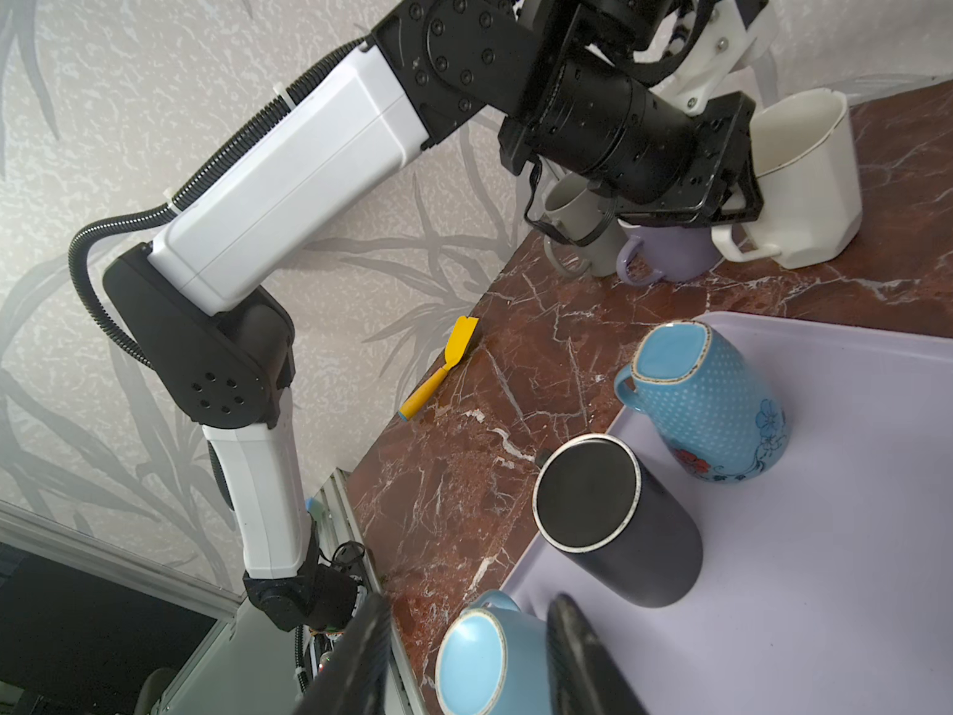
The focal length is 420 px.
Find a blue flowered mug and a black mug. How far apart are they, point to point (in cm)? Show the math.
Blue flowered mug: pixel (713, 409), depth ≈ 26.8 cm
Black mug: pixel (610, 517), depth ≈ 25.3 cm
Offset in the image plane ≈ 9.4 cm
Depth offset = 26.8 − 25.3 = 1.5 cm
Total distance = √(offset in the image plane² + depth offset²) = √(9.4² + 1.5²) = 9.5 cm
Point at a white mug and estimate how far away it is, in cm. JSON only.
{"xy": [812, 198], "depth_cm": 31.2}
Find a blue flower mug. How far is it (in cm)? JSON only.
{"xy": [491, 659], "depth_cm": 24.5}
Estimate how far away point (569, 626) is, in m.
0.080
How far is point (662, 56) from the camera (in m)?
0.266
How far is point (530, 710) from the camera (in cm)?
23.7
